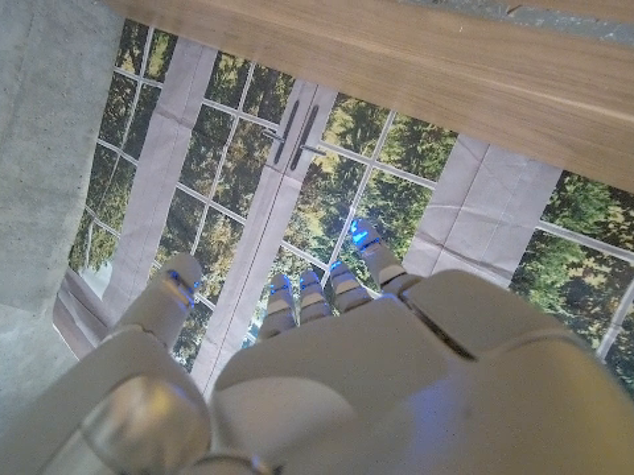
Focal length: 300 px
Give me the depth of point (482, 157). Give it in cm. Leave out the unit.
48.1

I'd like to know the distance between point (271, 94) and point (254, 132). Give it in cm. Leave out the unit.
8.1

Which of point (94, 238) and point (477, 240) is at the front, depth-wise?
point (477, 240)

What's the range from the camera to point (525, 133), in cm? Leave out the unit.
40.2

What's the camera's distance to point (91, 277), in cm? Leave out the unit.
85.2

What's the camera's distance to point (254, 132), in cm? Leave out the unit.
64.3

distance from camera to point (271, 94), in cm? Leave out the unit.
63.1

